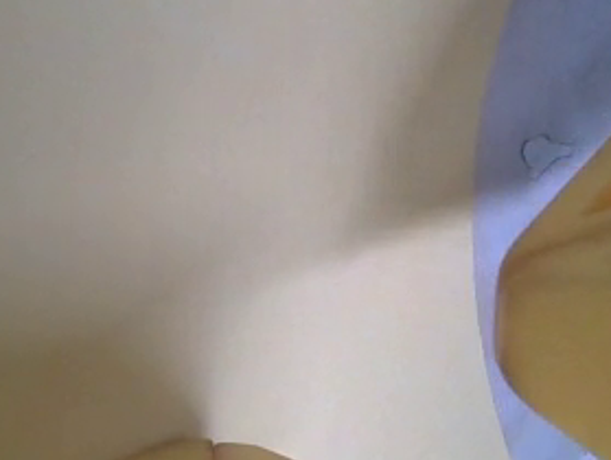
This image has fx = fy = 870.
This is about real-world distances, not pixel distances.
how far the spot at (x=496, y=62) from the spot at (x=36, y=452)
A rough figure will do. ~3 inches
how far the spot at (x=185, y=292) from the spot at (x=301, y=412)
A rough figure will do. ~1 inch
how far the spot at (x=22, y=351) from the spot at (x=220, y=132)
A rough figure will do. ~1 inch
